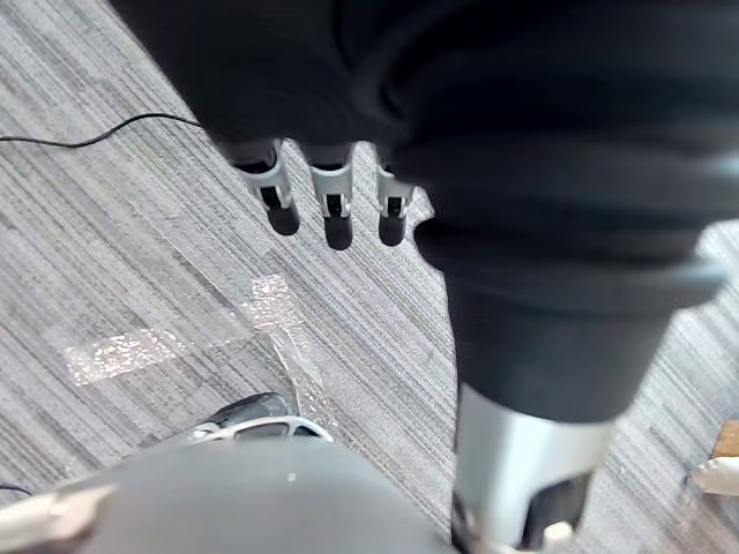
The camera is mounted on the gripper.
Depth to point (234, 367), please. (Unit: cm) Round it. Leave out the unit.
47
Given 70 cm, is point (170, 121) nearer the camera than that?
yes
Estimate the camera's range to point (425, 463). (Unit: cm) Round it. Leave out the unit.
52
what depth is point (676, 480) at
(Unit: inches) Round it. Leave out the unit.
26
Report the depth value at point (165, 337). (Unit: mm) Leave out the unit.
455
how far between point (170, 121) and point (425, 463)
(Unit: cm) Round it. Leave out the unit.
61
